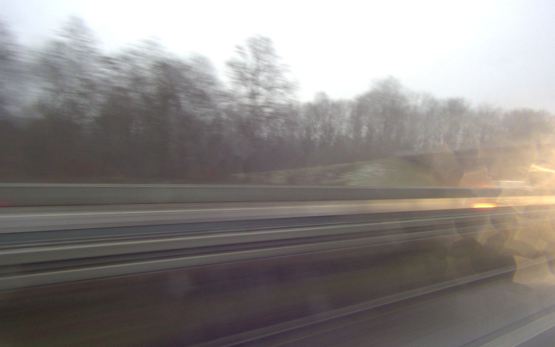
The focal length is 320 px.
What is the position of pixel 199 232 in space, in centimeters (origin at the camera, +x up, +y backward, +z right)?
(-66, -360, -90)

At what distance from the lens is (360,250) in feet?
17.2

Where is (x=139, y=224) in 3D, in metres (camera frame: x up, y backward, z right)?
(-0.57, -3.68, -1.64)

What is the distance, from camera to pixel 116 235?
139 inches

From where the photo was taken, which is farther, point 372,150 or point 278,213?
point 372,150

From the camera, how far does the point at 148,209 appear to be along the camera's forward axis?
11.1 ft

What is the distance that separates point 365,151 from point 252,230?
1593 inches

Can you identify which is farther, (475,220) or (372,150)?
(372,150)

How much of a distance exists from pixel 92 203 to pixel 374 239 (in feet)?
12.4

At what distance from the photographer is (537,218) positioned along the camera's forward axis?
7.89 metres

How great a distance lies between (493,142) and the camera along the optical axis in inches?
1566

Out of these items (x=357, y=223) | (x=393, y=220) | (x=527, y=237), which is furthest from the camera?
(x=527, y=237)

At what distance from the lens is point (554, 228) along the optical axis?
8674mm

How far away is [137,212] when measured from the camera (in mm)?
3362

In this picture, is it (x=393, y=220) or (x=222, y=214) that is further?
(x=393, y=220)

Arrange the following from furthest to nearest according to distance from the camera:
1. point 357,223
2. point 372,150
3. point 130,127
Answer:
point 372,150 → point 130,127 → point 357,223

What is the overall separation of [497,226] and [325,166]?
54.9 m

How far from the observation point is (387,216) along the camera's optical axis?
215 inches

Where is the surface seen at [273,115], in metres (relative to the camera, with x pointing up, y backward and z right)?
(9.62, -54.62, -0.71)

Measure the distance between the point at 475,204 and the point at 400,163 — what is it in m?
44.2

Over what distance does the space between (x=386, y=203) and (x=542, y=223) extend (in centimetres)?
668

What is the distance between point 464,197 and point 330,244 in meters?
4.34

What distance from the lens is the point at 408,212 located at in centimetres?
659
